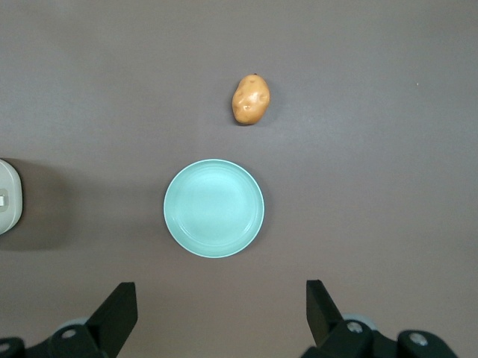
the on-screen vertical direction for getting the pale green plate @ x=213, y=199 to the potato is up
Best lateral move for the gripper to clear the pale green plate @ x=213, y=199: right.
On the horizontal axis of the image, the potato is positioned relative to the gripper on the right.
